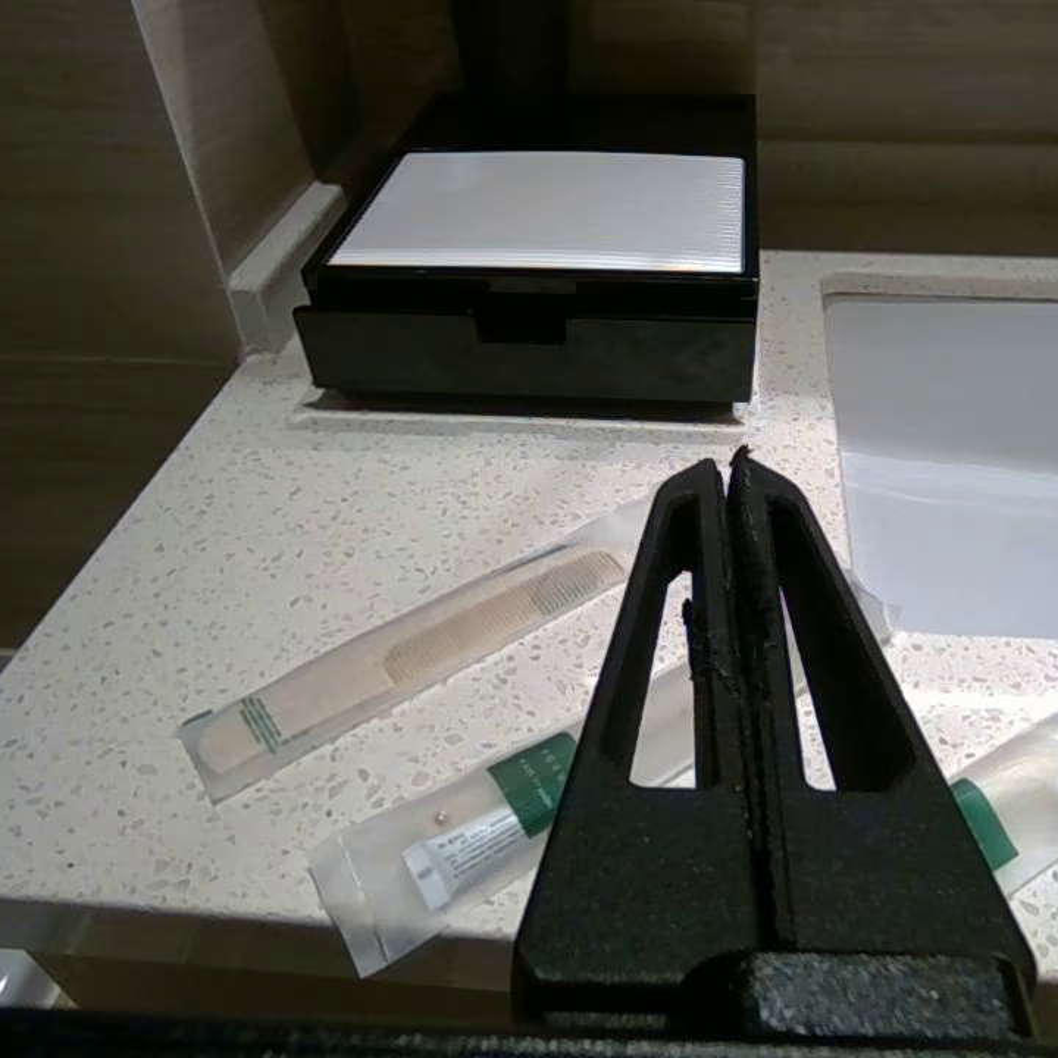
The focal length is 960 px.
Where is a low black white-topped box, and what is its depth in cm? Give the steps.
Pixel: (532, 276)
Opposite edges: (315, 254), (756, 254)
Apparent size = 756 - 315 = 441 px
True size ≈ 20.9 cm
Depth = focal length * true size / apparent size = 960 * 20.9 / 441 = 45.5 cm
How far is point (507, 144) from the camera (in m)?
0.57
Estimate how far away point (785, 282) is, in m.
0.58
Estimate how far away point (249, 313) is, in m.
0.50
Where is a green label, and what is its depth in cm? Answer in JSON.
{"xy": [532, 773], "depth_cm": 29.9}
